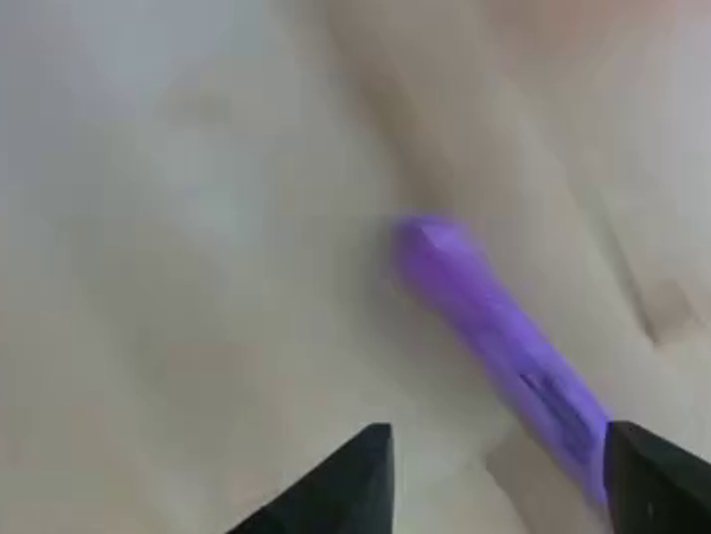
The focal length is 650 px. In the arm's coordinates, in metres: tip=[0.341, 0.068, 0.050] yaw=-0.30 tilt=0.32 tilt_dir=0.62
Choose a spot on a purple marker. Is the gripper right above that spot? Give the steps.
Purple marker: at (502, 361)
Spot straight below the gripper: (441, 389)
Error right in the image ≈ 0.017 m
Error up in the image ≈ 0.007 m
Image right, in the arm's axes = (cos(yaw), sin(yaw)) = (cos(-0.30), sin(-0.30)) = (0.955, -0.296)
Image up, in the arm's axes = (-sin(yaw), cos(yaw)) = (0.296, 0.955)
Move = error right × image right + error up × image up = 0.017 × (0.955, -0.296) + 0.007 × (0.296, 0.955) = (0.018, 0.002) m
New position = tip + move = (0.341, 0.068) + (0.018, 0.002) = (0.359, 0.070) m
Distance to move = √(0.018² + 0.002²) = 0.018 m
Lined up (within 0.02 m)? 0.018 < 0.02, so yes
